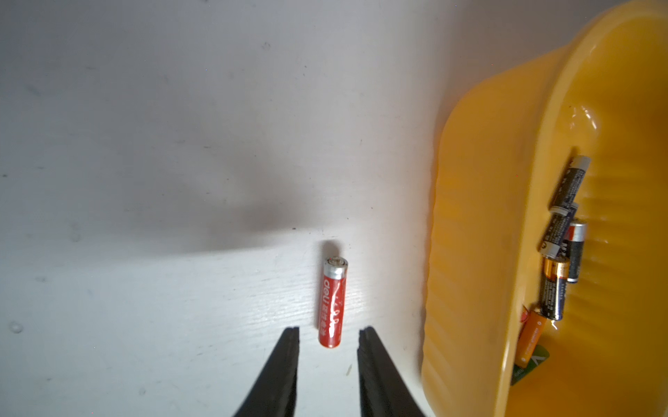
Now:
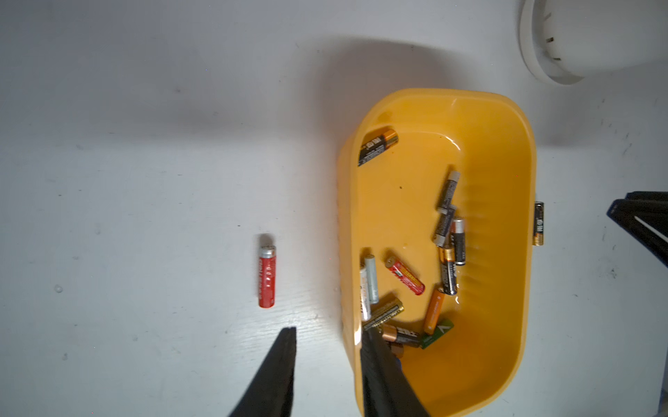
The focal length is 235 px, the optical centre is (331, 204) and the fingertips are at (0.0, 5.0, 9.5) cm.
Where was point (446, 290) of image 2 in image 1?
[549, 313]
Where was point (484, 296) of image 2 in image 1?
[601, 325]
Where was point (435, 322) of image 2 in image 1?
[530, 354]
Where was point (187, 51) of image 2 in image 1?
out of view
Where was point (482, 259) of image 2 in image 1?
[602, 276]
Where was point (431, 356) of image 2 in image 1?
[522, 394]
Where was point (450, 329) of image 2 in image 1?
[544, 361]
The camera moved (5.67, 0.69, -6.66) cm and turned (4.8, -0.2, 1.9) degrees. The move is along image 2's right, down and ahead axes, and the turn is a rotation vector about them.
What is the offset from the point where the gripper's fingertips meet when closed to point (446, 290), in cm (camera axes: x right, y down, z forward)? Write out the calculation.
Same point in image 1: (549, 313)
Lens distortion: small
Without the rotation = (549, 313) rotated by (-4.8, 0.2, -1.9) degrees = (564, 331)
Shift in x = 564 - 446 = 118 px
Pixels from centre = 564 - 331 = 233 px
Depth = (focal length * move right - pixels from centre * move ahead) / shift = (235 * 5.67 - 233 * (-6.66)) / 118 = (1332.45 - (-1551.78)) / 118 = 2884.23 / 118 = 24.4 cm
Right of the camera: about 12.1 cm
Down from the camera: about 8.4 cm
Offset = (right, down, depth) - fingertips = (12.1, 8.4, 24.4) - (0.0, 5.0, 9.5) = (12.1, 3.4, 14.9) cm
Is that point where the fingertips would close? no
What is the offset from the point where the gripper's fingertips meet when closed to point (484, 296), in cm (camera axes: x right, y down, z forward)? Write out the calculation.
Same point in image 1: (601, 325)
Lens distortion: small
Without the rotation = (601, 325) rotated by (-4.8, 0.2, -1.9) degrees = (620, 342)
Shift in x = 620 - 484 = 136 px
Pixels from centre = 620 - 331 = 289 px
Depth = (focal length * move right - pixels from centre * move ahead) / shift = (235 * 5.67 - 289 * (-6.66)) / 136 = (1332.45 - (-1924.74)) / 136 = 3257.19 / 136 = 23.9 cm
Right of the camera: about 15.7 cm
Down from the camera: about 8.9 cm
Offset = (right, down, depth) - fingertips = (15.7, 8.9, 23.9) - (0.0, 5.0, 9.5) = (15.7, 3.9, 14.4) cm
Is that point where the fingertips would close? no
